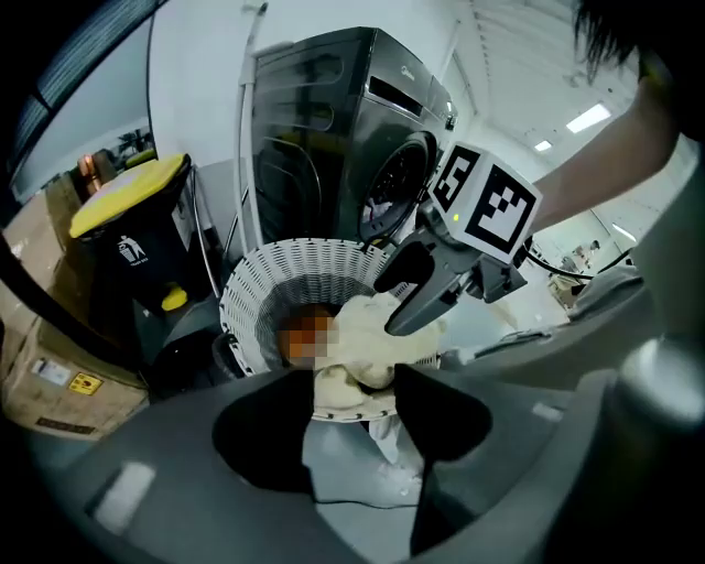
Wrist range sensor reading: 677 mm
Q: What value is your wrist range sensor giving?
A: My wrist range sensor reads 677 mm.
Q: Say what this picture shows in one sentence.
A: It is a wide-angle view of a laundry area where a hand-held gripper is held over a basket of light-coloured cloth near a washing machine.
Q: Range to the basket at (256,288)?
A: around 36.4 cm
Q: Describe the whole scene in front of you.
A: A white woven basket holding cream-coloured cloth sits in front of a dark front-loading washing machine. A gripper with black-and-white markers on it reaches over the basket from the right, with a person's arm behind it. On the left are a black bin with a yellow lid and some cardboard boxes.
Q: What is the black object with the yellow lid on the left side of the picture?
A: A trash bin
